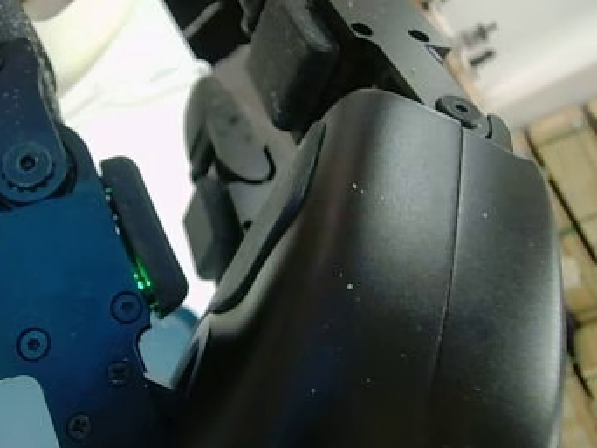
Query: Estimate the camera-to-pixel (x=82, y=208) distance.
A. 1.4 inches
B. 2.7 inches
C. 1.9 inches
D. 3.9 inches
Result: B
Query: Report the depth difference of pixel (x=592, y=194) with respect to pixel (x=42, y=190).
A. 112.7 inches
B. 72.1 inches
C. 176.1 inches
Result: A
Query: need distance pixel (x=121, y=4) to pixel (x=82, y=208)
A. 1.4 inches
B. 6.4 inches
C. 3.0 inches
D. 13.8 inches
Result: B
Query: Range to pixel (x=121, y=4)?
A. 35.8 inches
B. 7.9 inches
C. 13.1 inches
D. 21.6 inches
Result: B
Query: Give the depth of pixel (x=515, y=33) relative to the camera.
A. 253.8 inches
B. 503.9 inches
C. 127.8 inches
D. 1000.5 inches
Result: C
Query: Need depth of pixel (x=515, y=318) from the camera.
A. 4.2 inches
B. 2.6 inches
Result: B
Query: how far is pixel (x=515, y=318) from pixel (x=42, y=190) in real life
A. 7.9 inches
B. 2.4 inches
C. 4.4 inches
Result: B
